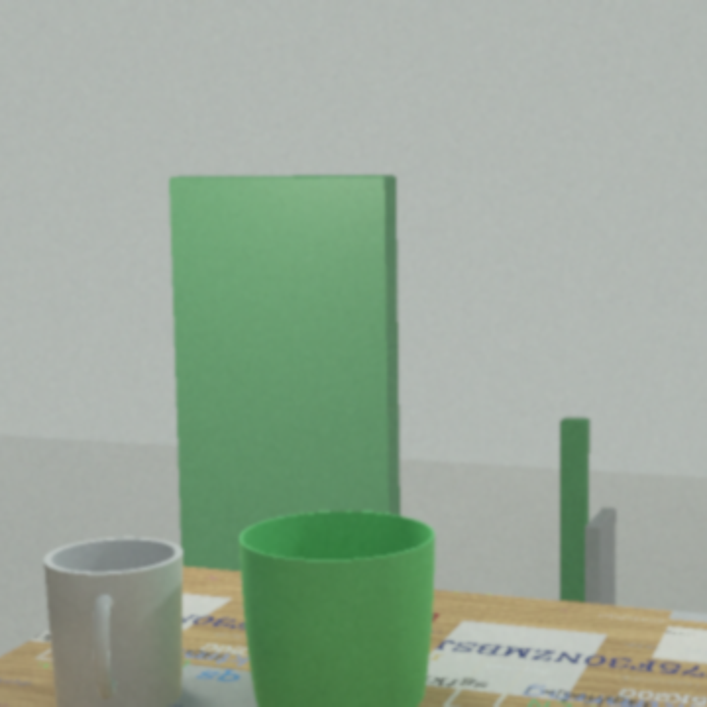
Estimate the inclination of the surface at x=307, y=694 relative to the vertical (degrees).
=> 7 degrees
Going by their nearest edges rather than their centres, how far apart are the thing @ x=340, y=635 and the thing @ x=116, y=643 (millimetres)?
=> 40 millimetres
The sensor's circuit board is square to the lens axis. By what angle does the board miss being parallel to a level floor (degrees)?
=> 82 degrees
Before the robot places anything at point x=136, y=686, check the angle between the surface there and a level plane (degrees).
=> 87 degrees
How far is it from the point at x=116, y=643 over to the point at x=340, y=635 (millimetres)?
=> 149 millimetres
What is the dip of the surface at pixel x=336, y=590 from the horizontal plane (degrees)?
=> 89 degrees
